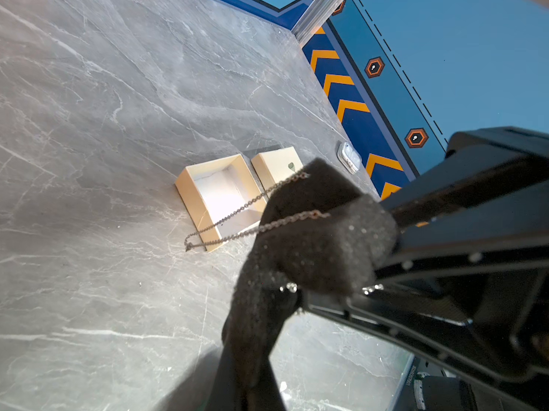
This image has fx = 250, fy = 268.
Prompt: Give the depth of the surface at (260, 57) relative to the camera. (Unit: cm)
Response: about 50.8 centimetres

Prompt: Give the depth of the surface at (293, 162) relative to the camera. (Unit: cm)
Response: about 40.2 centimetres

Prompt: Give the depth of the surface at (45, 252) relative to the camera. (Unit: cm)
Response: about 17.2 centimetres

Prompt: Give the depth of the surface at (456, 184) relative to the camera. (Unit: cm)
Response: about 9.2 centimetres

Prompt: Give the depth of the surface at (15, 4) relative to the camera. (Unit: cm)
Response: about 21.7 centimetres

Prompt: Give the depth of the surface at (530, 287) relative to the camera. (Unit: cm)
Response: about 7.7 centimetres

